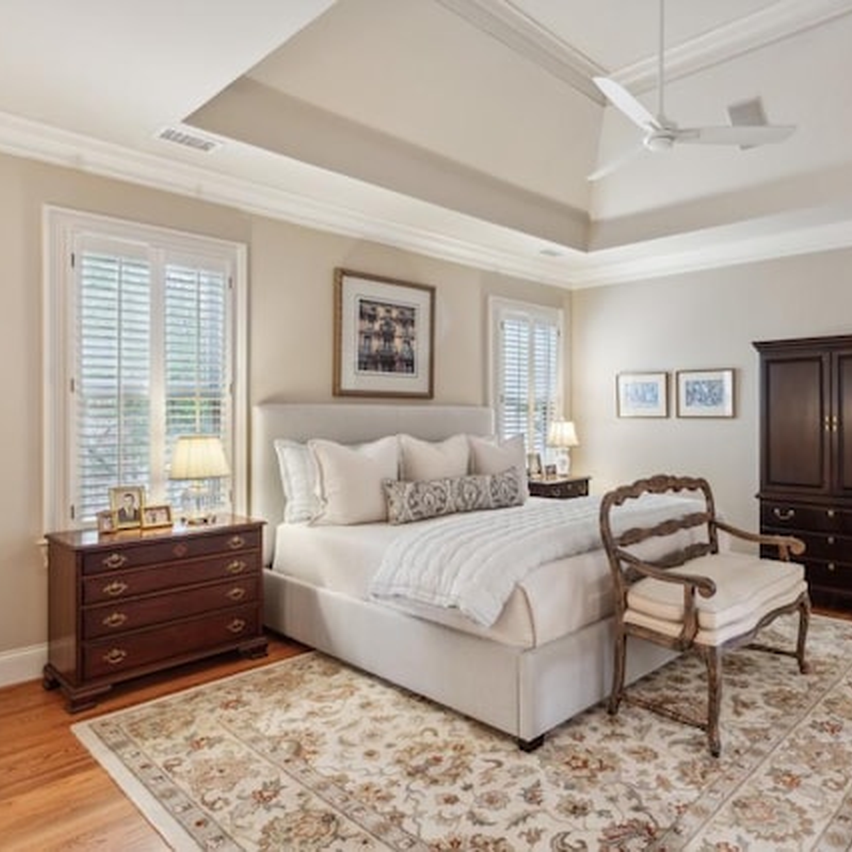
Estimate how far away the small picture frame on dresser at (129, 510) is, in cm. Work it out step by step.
Edges: (127, 485), (127, 529)
Actual span: about 23.3 cm
Span in the image = 529 - 485 = 44 px
Focal length: about 670 px
Depth = focal length * actual span / span in the image = 670 * 23.3 / 44 = 354.8 cm
